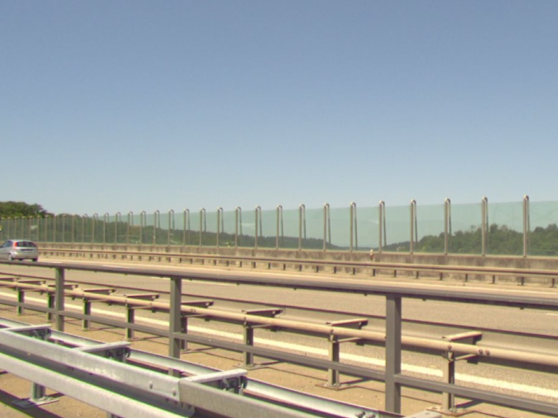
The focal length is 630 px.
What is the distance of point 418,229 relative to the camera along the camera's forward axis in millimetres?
29369

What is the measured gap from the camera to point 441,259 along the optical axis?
27.9 metres

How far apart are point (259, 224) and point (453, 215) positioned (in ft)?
45.7

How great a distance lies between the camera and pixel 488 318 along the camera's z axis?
13.1 metres

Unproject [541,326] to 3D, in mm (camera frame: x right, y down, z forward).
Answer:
(5047, 2211, 11577)

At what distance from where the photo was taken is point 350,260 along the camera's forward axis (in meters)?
32.3

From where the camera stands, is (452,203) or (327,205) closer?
(452,203)

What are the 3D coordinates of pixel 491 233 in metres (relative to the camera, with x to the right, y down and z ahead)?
(9.17, 1.03, 26.37)

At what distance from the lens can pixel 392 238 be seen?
3035 centimetres

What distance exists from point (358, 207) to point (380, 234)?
2.14 metres

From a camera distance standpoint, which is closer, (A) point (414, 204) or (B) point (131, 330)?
(B) point (131, 330)

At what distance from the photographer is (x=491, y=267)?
84.9ft

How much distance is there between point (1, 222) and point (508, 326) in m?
69.6

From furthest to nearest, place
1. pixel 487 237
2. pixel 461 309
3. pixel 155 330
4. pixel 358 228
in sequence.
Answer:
pixel 358 228
pixel 487 237
pixel 461 309
pixel 155 330

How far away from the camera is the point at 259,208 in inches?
1523

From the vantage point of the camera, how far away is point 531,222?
81.2 ft

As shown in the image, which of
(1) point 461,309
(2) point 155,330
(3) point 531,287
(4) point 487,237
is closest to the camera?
(2) point 155,330

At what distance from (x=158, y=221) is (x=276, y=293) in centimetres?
2917

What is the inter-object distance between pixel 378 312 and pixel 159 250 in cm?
3434

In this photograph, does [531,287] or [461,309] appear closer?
[461,309]

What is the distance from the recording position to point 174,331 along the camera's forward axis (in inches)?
422

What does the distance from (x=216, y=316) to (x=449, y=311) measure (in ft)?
28.3

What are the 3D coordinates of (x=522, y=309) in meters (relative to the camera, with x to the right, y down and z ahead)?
(6.06, 2.44, 15.08)
